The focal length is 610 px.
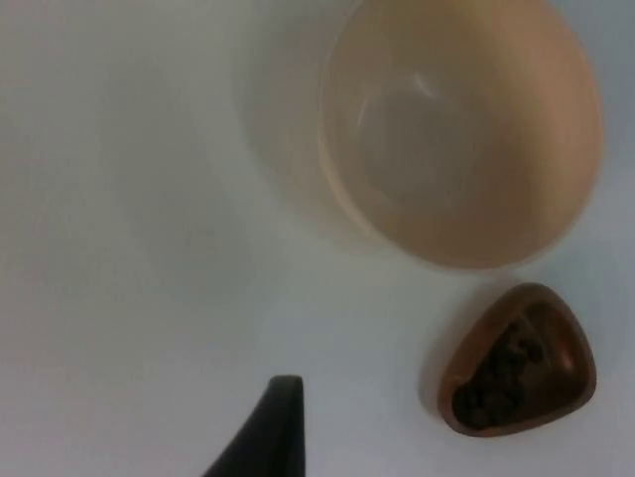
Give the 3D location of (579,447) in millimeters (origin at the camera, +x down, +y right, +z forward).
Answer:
(115, 150, 356)

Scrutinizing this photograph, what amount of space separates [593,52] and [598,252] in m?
0.12

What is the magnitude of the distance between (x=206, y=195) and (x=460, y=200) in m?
0.14

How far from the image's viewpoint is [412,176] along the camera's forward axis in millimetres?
340

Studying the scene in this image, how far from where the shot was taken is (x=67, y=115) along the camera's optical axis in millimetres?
302

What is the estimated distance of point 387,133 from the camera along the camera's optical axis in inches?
13.40

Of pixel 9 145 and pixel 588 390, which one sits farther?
pixel 588 390

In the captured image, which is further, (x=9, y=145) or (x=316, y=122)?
(x=316, y=122)

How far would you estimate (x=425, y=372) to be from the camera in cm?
33.7

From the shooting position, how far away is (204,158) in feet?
1.04

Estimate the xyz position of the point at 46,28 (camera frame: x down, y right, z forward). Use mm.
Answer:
(-109, -135, 302)

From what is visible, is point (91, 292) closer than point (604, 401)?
Yes

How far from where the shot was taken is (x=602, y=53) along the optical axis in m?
0.38

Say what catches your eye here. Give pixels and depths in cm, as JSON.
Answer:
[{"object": "cup", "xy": [515, 372], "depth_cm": 33.4}, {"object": "bowl", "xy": [460, 129], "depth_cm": 34.6}]

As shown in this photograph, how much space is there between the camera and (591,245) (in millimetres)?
368

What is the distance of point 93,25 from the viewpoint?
308mm

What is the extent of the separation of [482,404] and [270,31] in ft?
0.76

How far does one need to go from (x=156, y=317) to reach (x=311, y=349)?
8.1 cm
